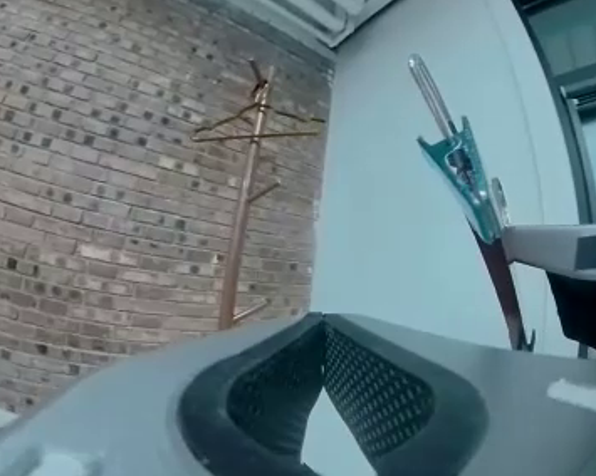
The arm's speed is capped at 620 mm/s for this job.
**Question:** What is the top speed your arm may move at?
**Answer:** My arm may move at up to 620 mm/s.

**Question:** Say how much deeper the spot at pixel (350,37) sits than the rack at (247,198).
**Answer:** 0.78 meters.

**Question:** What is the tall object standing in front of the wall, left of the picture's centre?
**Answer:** It is a wooden coat stand with pegs and a hanger near its top.

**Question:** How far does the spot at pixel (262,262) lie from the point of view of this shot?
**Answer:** 1.19 meters.

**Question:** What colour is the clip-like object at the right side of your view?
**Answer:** Teal green

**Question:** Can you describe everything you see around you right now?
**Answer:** I see a brick wall on the left with a wooden coat stand in front of it, and a plain pale wall to the right. A teal clip-like object with a metal piece sticks up on the right, next to a grey part. My own gripper, with dark perforated pads, fills the bottom of the view.

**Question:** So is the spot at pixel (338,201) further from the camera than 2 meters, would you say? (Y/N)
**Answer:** N.

